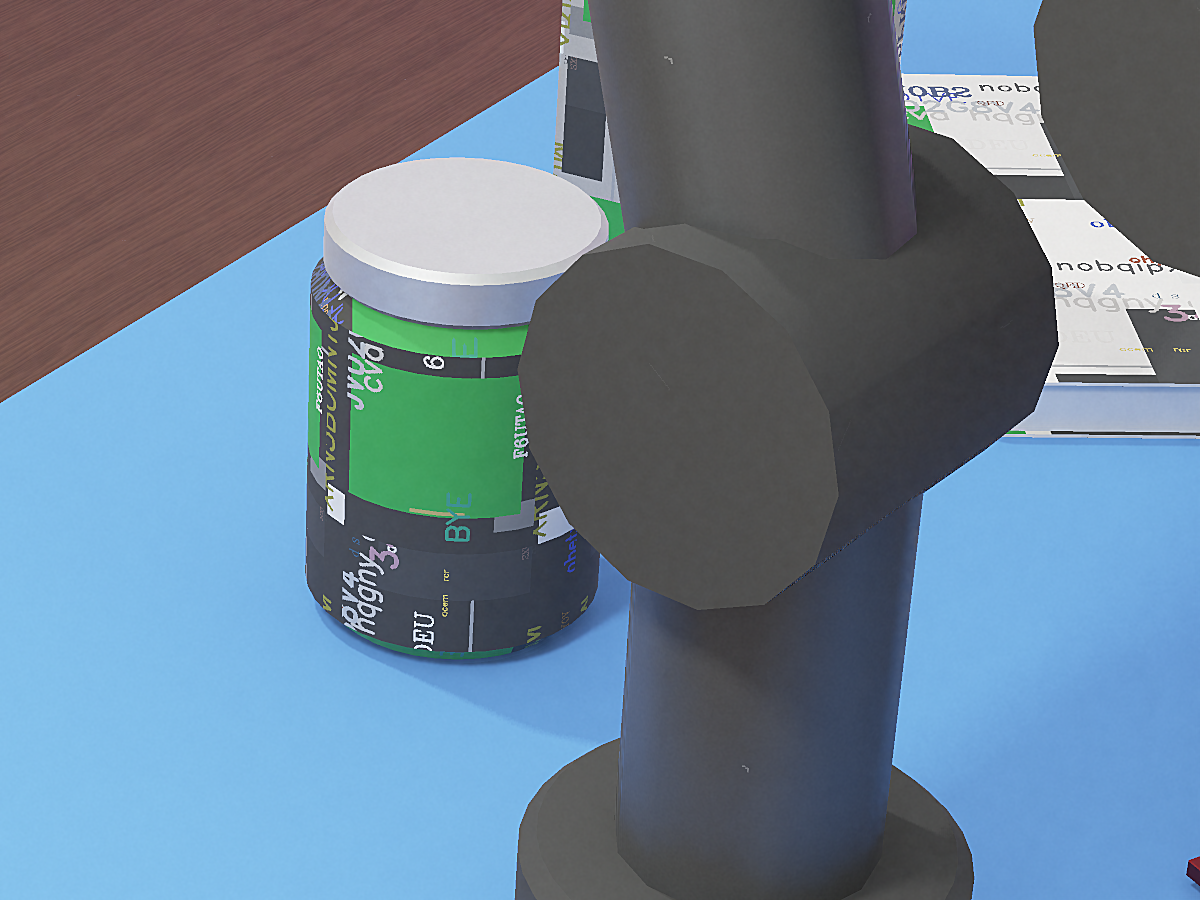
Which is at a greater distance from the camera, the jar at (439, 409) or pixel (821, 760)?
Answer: The jar at (439, 409)
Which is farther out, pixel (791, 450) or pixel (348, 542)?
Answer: Pixel (348, 542)
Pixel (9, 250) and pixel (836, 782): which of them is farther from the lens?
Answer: Pixel (9, 250)
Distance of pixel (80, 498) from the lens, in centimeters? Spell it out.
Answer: Ninety-seven centimetres
